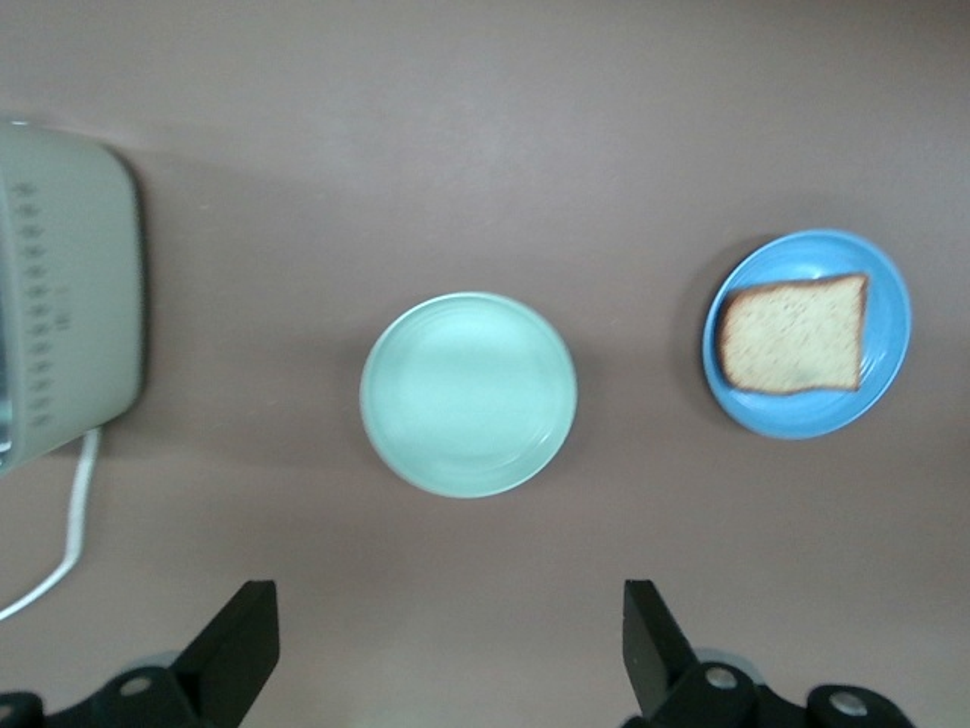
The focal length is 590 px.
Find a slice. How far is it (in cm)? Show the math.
Position in the image: (790, 337)
Edge pixels: (717, 339), (862, 331)
Size in pixels = √((862 - 717)² + (339 - 331)²) = 145 px
Actual size ≈ 14.0 cm
Distance from the camera = focal length × actual size / size in pixels = 590 × 14.0 / 145 = 57.0 cm
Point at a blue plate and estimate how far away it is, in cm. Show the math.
Position in the image: (810, 254)
Edge pixels: (728, 413), (884, 256)
Size in pixels = √((884 - 728)² + (413 - 256)²) = 221 px
Actual size ≈ 20.5 cm
Distance from the camera = focal length × actual size / size in pixels = 590 × 20.5 / 221 = 54.7 cm
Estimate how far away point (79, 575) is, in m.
0.60
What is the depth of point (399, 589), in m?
0.62
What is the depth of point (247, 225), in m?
0.53
